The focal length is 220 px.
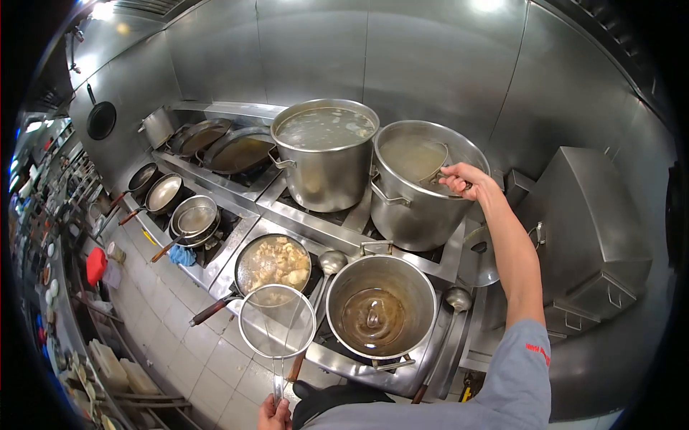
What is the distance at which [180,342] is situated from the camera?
3.619ft

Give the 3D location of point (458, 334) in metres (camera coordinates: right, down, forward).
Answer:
(0.407, 0.430, 0.643)

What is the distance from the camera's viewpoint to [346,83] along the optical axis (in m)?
0.807

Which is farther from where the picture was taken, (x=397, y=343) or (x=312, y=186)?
(x=312, y=186)

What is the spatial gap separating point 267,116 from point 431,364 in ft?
4.410

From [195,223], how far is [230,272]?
279 mm

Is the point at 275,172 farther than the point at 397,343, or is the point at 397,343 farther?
the point at 275,172

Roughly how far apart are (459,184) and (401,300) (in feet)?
1.558

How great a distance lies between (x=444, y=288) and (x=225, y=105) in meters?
1.535

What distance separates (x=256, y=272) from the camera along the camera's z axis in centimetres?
70.7

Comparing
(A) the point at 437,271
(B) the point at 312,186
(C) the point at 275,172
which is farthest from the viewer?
(C) the point at 275,172

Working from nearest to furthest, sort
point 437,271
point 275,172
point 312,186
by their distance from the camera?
1. point 437,271
2. point 312,186
3. point 275,172

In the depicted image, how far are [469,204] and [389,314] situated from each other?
45.2cm

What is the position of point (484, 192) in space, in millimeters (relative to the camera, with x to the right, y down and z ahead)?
(284, -50, 390)

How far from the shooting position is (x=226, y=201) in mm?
996

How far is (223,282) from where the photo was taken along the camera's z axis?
0.763m

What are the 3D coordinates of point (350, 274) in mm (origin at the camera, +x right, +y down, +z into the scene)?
(9, 180, 673)

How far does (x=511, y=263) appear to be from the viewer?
11.81 inches

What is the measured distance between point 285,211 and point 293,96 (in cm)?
58.3

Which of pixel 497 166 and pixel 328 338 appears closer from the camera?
pixel 328 338

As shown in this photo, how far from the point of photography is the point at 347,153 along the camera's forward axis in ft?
2.253

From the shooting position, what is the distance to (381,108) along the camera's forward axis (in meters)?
0.809

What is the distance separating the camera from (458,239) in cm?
76.4
